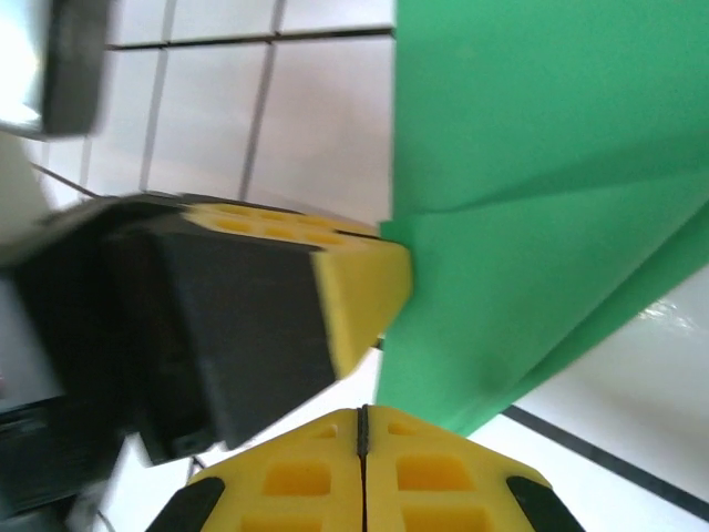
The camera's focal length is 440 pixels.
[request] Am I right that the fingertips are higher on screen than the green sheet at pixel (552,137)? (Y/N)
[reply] N
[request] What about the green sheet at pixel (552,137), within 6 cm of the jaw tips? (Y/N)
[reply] N
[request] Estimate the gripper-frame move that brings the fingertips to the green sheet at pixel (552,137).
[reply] 4.8 cm right, 5.3 cm up, 4.6 cm forward
